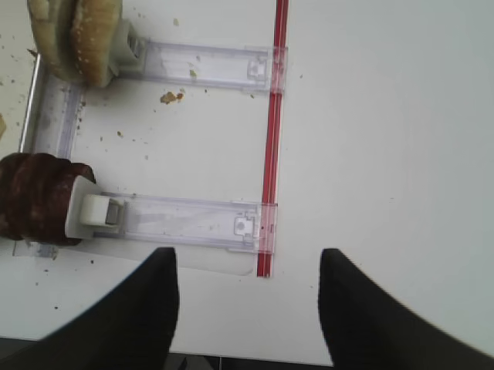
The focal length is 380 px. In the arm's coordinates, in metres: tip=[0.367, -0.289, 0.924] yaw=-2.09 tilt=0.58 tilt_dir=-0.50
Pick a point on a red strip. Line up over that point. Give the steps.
Red strip: pixel (265, 258)
Going straight down, the gripper lands at: (249, 261)
Gap right in the image ≈ 0.012 m
Gap up in the image ≈ 0.002 m
Image right, in the arm's axes = (cos(yaw), sin(yaw)) = (cos(-2.09), sin(-2.09)) = (-0.496, -0.868)
Image up, in the arm's axes = (-sin(yaw), cos(yaw)) = (0.868, -0.496)
Move = gap right × image right + gap up × image up = 0.012 × (-0.496, -0.868) + 0.002 × (0.868, -0.496) = (-0.004, -0.011) m
Target = tip + move = (0.367, -0.289) + (-0.004, -0.011) = (0.363, -0.300) m
Distance to move = √((-0.004)² + (-0.011)²) = 0.012 m
Lined up before the move (within 0.02 m)? 0.012 < 0.02, so yes
